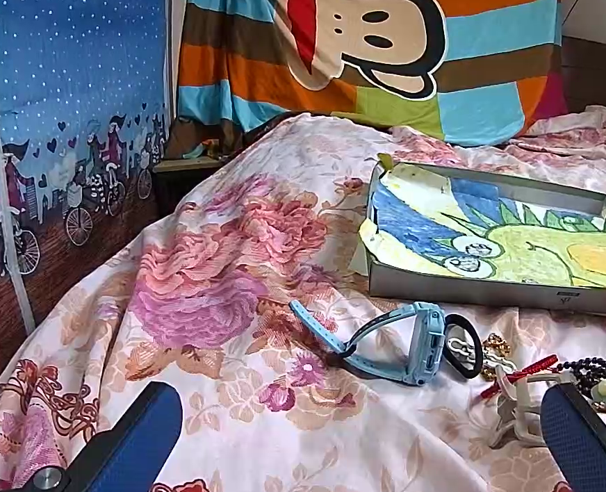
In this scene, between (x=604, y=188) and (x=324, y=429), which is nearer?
(x=324, y=429)

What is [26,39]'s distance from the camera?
0.647m

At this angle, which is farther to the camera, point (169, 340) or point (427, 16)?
point (427, 16)

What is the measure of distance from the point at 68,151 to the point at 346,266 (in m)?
0.732

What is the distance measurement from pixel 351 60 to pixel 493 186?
1.067m

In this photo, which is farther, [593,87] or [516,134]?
[593,87]

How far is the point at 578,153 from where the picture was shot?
3.706ft

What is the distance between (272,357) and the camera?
27.7 centimetres

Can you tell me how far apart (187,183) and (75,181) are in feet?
1.519

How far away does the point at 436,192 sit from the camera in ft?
1.764

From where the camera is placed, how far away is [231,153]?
1.312m

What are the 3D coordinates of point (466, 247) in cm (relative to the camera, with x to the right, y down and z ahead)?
(17.3, 0.1, 43.3)

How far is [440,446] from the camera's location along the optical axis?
0.669ft

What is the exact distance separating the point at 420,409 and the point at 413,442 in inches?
1.54

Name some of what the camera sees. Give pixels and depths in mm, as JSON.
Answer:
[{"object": "shallow grey tray", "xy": [522, 295], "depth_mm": 333}, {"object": "black oval hair clip", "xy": [463, 347], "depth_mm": 299}, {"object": "light blue watch", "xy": [411, 347], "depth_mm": 281}, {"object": "striped monkey blanket", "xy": [370, 2], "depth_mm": 1489}]

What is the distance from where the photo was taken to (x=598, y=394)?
222 millimetres

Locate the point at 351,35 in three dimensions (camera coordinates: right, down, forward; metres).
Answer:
(0.160, -0.794, 1.464)

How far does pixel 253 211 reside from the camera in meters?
0.517
